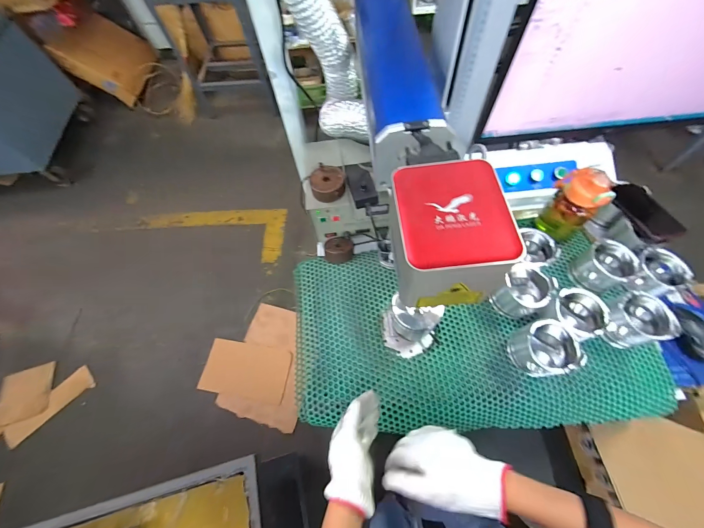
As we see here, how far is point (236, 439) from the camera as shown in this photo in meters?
1.325

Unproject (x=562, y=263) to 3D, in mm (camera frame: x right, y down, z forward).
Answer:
(482, -1, 684)

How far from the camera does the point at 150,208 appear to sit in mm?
1924

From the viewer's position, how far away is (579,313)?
1.917 ft

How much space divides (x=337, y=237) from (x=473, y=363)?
1.355 ft

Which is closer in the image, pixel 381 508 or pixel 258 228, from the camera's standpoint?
pixel 381 508

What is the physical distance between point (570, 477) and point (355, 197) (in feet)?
4.288

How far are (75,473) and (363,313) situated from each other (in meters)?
1.711

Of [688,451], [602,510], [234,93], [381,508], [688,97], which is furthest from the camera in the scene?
[234,93]

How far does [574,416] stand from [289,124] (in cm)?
84.3

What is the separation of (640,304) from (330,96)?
2.651ft

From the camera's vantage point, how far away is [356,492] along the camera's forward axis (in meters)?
0.374

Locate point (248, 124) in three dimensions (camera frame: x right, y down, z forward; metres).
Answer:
(-0.704, -0.943, 2.024)

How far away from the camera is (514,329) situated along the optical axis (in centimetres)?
61.8

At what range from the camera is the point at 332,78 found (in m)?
0.714

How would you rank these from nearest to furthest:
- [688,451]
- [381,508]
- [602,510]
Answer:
[602,510]
[381,508]
[688,451]

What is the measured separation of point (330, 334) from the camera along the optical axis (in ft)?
2.095

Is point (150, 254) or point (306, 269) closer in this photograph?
point (306, 269)

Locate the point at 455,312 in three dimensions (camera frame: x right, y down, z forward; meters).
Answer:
(0.221, 0.105, 0.639)

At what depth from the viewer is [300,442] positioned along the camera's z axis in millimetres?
1233

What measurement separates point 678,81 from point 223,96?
2.327 m

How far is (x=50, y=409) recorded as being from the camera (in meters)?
1.395

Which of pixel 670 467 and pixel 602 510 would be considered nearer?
pixel 602 510
